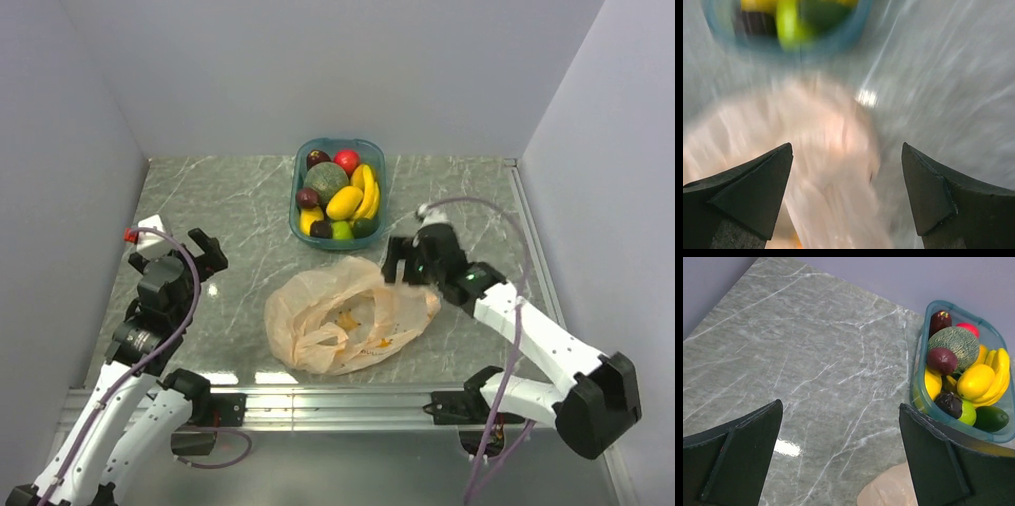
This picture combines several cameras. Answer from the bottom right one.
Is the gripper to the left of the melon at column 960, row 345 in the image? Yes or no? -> Yes.
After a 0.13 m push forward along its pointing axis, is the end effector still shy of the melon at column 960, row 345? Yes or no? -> Yes.
